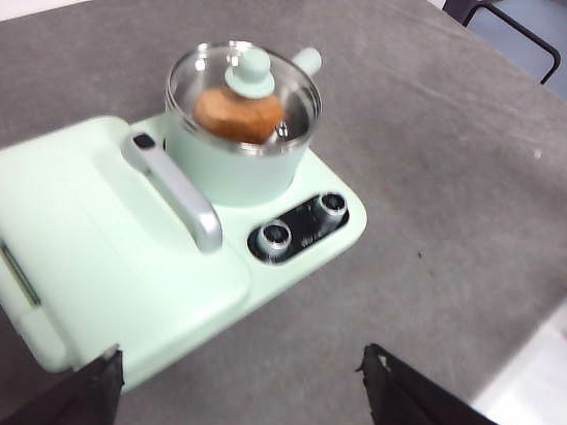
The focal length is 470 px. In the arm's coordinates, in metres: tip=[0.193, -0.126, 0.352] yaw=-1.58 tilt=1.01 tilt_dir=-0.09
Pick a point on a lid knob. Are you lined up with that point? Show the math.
Lid knob: pixel (250, 80)
Going straight down, the gripper lands: below the picture
Offset right in the picture ≈ 0.026 m
Offset up in the picture ≈ 0.348 m
Picture right, in the arm's axes = (cos(yaw), sin(yaw)) = (cos(-1.58), sin(-1.58)) = (-0.009, -1.000)
Picture up, in the arm's axes = (-sin(yaw), cos(yaw)) = (1.000, -0.009)
Move = offset right · picture right + offset up · picture up = 0.026 · (-0.009, -1.000) + 0.348 · (1.000, -0.009) = (0.348, -0.029) m
Goal = tip + move = (0.193, -0.126) + (0.348, -0.029) = (0.541, -0.155) m
Length of the move = √(0.348² + (-0.029)²) = 0.349 m
Lined up (within 0.02 m)? 0.349 ≥ 0.02, so no
